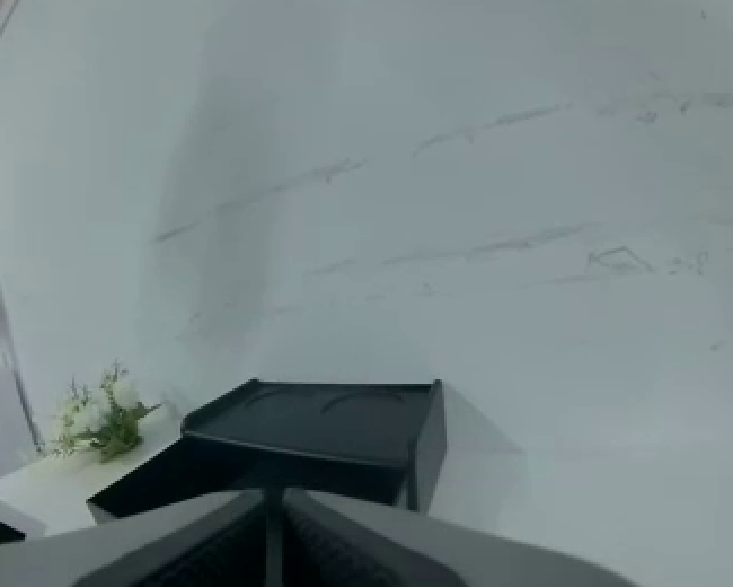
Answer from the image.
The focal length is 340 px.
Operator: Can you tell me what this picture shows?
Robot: A dark gripper points toward a black box-like holder on a white surface, with white flowers and green leaves off to the left.
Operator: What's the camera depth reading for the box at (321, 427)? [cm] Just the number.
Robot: 28.5
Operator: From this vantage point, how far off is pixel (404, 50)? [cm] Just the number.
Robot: 30.8
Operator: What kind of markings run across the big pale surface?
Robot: It has thin grey streaks that look like marble veining.
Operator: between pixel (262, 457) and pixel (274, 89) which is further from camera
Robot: pixel (274, 89)
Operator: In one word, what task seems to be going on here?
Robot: Unclear
